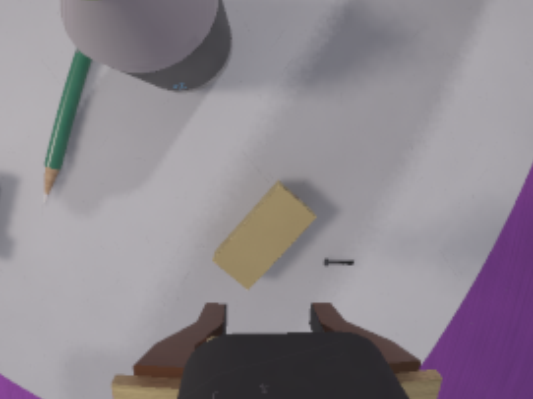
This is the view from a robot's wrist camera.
What's the forward offset of the block from the fingertips along the tool axis?
Answer:
around 9.1 centimetres
I'm teleoperating. How do I nudge the gripper in its own frame to get to the marker?
Answer:
12.3 centimetres to the left; 8.0 centimetres up; 10.9 centimetres forward
tool tip to the bottle, distance please
Answer:
around 11.7 centimetres
The spot at (111, 201): lateral and vertical shift needed to align the TCP?
Answer:
9.7 centimetres to the left; 2.4 centimetres up
What would it take, sideways and vertically, for the arm to point at the spot at (101, 83)?
Answer:
10.2 centimetres to the left; 10.3 centimetres up
